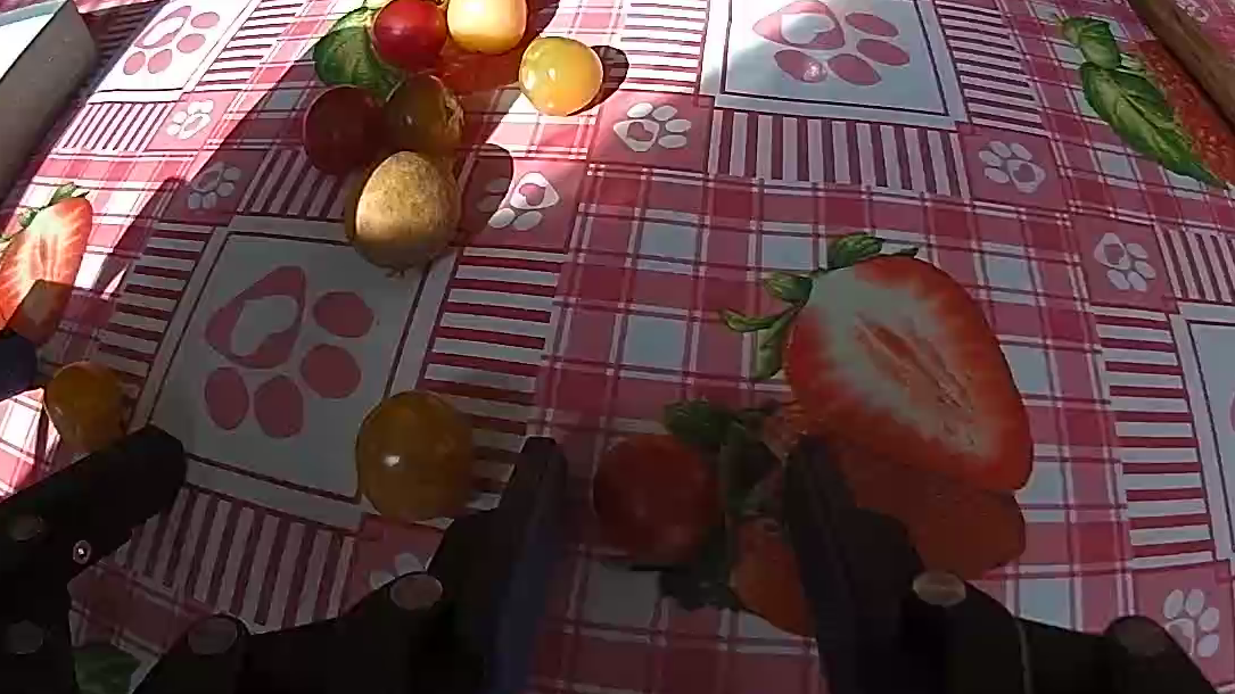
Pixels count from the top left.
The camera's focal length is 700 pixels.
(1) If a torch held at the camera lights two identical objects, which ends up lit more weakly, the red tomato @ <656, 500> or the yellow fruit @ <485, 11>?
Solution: the yellow fruit
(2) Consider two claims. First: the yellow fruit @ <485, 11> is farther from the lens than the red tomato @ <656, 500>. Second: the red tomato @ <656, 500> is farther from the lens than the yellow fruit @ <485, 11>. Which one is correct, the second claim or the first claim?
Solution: the first claim
